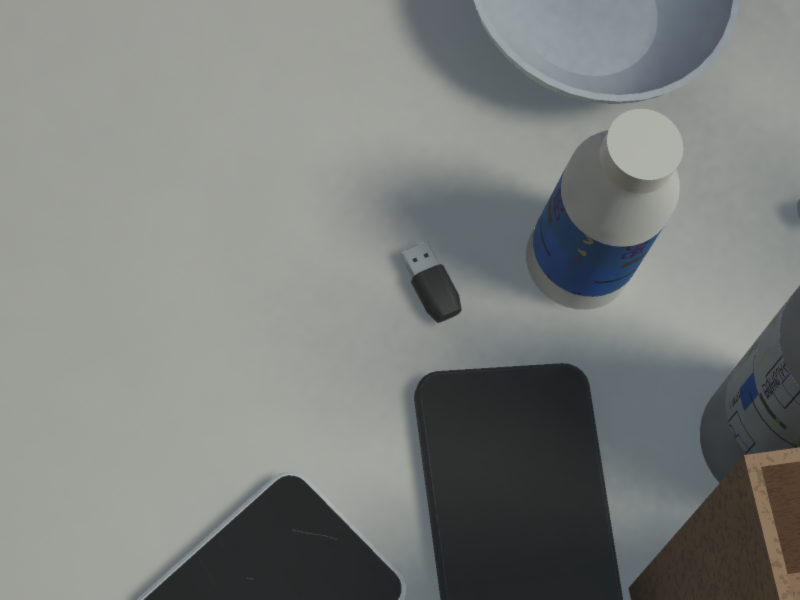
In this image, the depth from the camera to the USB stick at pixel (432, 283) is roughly 112.8 cm.
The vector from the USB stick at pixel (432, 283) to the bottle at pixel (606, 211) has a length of 9.6 cm.
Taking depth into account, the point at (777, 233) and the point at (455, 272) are 14.3 cm apart.
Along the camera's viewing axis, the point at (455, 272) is 114.3 cm out.
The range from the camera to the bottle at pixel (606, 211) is 106.5 cm.
